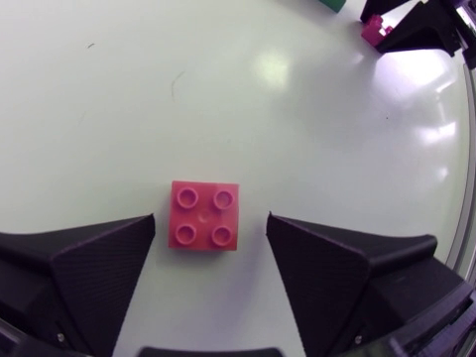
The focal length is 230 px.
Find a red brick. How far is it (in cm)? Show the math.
Location: (203, 216)
Edge pixels: (169, 214), (237, 218)
Size in the image = √((237 - 169)² + (218 - 214)²) = 68 px
True size ≈ 3.0 cm
Distance = focal length × true size / size in the image = 230 × 3.0 / 68 = 10.1 cm
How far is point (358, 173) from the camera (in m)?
0.13
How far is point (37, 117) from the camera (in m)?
0.12
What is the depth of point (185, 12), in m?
0.15
